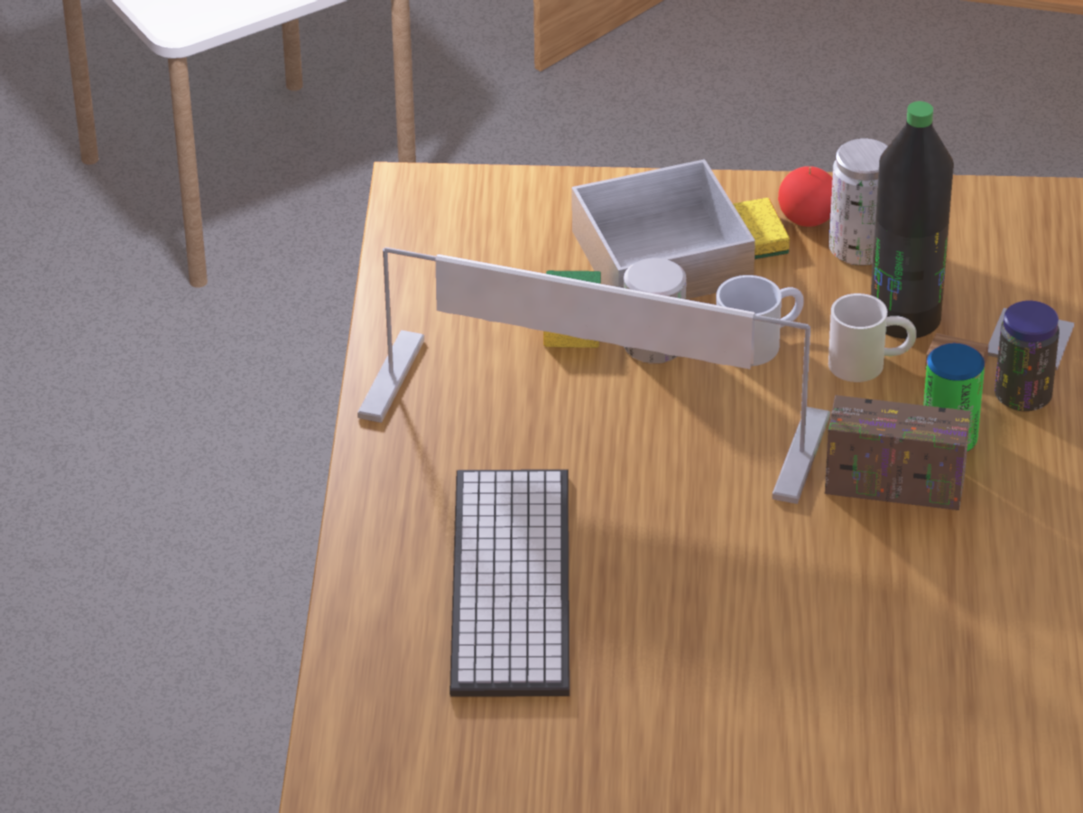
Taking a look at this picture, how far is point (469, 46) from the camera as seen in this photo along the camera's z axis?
5.927 metres

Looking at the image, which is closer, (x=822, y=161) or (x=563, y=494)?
(x=563, y=494)

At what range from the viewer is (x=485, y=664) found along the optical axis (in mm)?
3799

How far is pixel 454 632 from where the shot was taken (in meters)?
3.841

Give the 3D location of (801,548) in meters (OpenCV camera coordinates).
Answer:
(0.295, 0.161, 3.958)

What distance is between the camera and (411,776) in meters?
3.697

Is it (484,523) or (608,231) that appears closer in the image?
(484,523)

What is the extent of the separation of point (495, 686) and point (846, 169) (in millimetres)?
871

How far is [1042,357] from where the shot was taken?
13.370 feet

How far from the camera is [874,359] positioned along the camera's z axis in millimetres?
4164

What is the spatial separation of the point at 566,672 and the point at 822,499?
416mm

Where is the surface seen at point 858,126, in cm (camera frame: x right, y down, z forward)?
(52.1, -45.9, 574.0)

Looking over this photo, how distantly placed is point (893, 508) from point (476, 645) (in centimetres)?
53.0

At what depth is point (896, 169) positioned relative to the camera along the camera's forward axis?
4092 millimetres

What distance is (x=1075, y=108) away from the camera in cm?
577.2

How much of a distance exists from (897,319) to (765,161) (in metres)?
1.548

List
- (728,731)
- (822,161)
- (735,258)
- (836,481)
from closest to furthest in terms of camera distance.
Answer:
(728,731) → (836,481) → (735,258) → (822,161)

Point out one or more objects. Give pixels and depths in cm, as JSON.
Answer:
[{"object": "mug", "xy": [862, 337], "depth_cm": 413.3}, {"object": "keyboard", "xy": [511, 584], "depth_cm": 389.8}]
